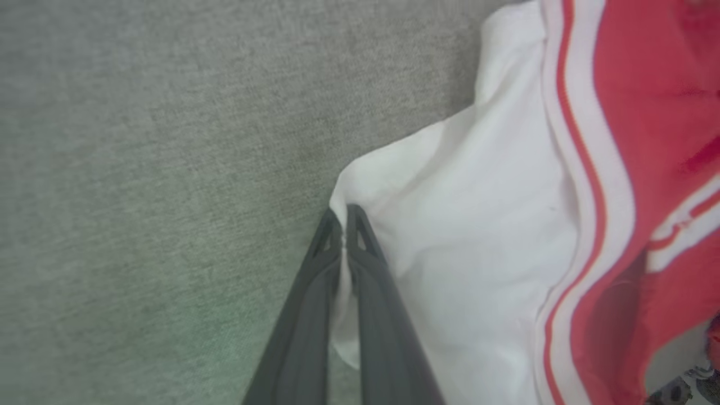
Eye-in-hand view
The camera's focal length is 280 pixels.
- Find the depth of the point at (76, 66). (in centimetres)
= 8.9
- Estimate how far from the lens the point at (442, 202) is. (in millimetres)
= 95
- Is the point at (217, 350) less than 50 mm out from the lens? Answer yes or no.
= no
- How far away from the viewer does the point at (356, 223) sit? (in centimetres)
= 9.0
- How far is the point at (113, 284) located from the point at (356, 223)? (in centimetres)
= 8.7
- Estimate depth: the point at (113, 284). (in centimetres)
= 9.1
